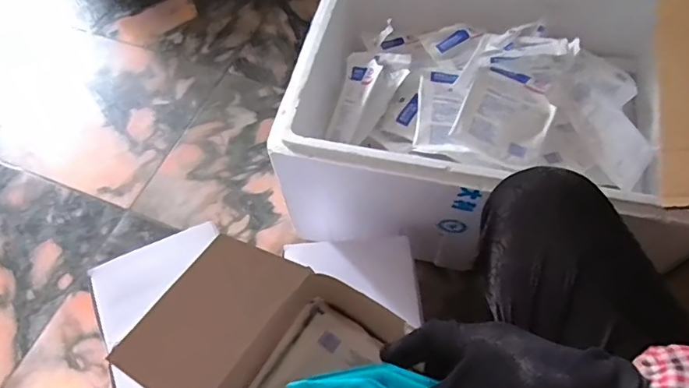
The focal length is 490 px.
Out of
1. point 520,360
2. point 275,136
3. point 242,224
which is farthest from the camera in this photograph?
point 242,224

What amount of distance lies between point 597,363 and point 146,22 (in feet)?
4.063

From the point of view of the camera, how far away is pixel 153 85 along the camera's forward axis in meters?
1.123

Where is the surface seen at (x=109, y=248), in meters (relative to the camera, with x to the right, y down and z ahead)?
(-0.443, 0.102, 0.931)

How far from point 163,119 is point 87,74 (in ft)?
0.799

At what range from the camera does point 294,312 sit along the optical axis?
522 millimetres

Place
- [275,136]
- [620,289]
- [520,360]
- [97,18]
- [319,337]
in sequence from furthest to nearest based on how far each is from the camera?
[97,18]
[275,136]
[319,337]
[620,289]
[520,360]

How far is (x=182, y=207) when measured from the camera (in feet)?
3.151

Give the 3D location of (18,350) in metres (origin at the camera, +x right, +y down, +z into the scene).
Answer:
(-0.558, 0.267, 0.844)

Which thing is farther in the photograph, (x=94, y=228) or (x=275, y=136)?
(x=94, y=228)

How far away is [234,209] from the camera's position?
3.126 ft

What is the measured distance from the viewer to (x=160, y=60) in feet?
3.795

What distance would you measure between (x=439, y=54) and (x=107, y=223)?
0.697 metres

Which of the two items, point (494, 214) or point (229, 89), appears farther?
point (229, 89)

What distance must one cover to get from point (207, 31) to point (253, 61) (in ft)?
0.476

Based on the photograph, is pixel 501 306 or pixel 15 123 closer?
pixel 501 306

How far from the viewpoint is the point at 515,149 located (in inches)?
27.00

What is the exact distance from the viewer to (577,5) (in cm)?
78.3

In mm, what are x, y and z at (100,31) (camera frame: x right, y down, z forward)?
(-610, -406, 1233)

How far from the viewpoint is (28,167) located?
102.8 cm

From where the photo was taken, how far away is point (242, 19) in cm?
120.7

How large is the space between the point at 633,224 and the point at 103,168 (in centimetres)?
95.7

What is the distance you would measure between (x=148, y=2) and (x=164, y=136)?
0.432 metres
